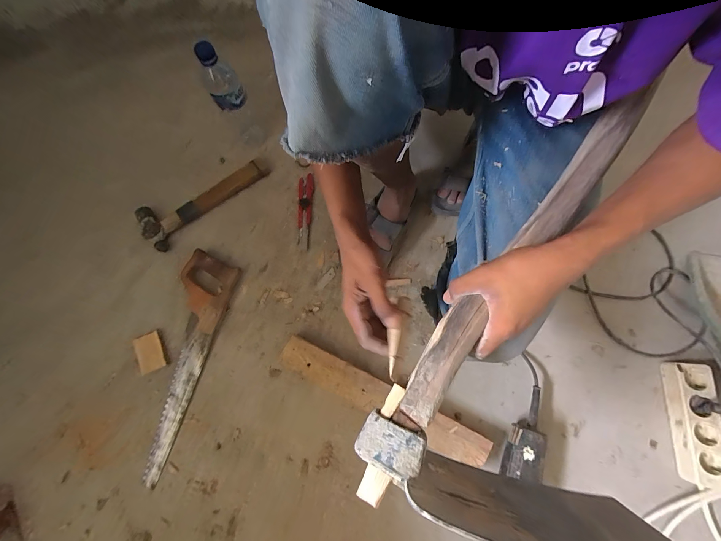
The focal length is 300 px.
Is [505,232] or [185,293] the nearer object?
[505,232]

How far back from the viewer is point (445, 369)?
298 mm

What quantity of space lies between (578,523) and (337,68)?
16.89 inches

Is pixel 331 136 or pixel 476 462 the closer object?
pixel 331 136

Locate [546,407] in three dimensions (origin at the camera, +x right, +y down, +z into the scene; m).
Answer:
(0.353, 0.260, 0.576)

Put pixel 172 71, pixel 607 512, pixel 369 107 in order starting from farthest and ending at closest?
1. pixel 172 71
2. pixel 607 512
3. pixel 369 107

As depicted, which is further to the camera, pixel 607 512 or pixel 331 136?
pixel 607 512

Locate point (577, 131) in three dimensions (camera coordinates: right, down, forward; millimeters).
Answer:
(260, -167, 365)

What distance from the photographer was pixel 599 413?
0.579 m

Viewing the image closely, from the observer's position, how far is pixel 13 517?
1.749ft

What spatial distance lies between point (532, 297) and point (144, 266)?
74.3cm

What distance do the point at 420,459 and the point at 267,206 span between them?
590 millimetres

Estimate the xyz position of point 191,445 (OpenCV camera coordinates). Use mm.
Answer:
(-321, 331, 577)

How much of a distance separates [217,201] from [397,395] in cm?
60.1

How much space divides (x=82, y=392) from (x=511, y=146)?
83.7cm

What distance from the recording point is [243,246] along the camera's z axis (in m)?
0.673

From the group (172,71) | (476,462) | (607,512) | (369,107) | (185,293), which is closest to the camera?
(369,107)

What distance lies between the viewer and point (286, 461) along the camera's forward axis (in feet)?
1.864

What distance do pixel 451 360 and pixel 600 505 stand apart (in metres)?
0.212

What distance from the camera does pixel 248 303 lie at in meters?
0.634

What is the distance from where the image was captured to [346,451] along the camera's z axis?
0.568m

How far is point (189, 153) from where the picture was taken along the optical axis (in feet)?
2.326

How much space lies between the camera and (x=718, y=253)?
2.156ft
